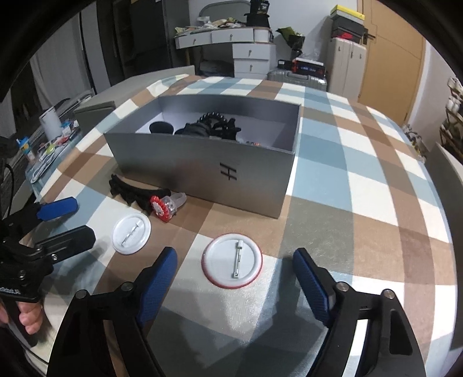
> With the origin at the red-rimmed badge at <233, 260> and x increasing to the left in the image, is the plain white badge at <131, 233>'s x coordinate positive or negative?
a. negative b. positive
b.
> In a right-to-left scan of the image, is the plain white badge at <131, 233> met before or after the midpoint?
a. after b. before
a.
